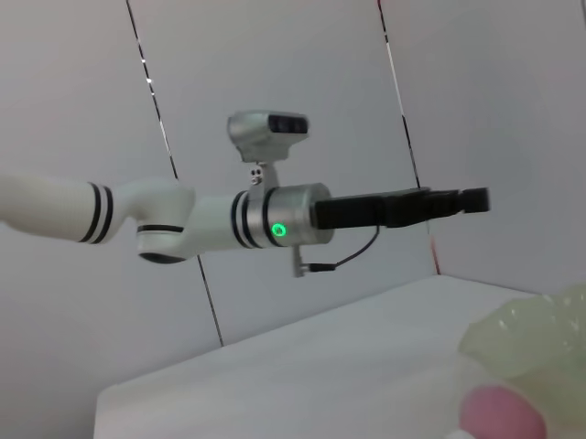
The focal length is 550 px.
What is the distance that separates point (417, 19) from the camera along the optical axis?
33.27 inches

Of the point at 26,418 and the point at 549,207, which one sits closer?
the point at 549,207

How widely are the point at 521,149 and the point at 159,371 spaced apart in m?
0.60

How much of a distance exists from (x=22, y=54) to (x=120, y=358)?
0.46 meters

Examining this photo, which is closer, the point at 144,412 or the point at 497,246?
the point at 144,412

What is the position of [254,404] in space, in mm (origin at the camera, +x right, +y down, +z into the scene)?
(-51, 209, 632)

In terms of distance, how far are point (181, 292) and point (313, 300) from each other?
0.22 metres

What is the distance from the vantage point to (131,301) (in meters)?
0.85

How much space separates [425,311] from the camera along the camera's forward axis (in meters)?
0.81

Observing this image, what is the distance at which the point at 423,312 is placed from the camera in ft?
2.64

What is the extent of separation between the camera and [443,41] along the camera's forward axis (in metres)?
0.80

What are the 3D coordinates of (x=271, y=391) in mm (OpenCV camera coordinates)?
(-33, 202, 656)

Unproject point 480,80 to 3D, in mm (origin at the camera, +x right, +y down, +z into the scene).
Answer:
(243, -190, 751)

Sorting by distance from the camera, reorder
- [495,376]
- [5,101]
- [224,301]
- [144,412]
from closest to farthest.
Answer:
[495,376] → [144,412] → [5,101] → [224,301]

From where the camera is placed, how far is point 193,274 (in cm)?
87.7

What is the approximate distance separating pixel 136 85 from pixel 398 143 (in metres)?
0.43

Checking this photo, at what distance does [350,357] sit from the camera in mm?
705

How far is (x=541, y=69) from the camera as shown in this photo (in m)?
0.65

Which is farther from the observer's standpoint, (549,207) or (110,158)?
(110,158)

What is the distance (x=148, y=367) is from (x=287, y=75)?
1.670ft

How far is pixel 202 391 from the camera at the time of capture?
70.9cm

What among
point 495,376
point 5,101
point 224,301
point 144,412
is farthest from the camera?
point 224,301

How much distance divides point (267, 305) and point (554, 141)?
494 mm
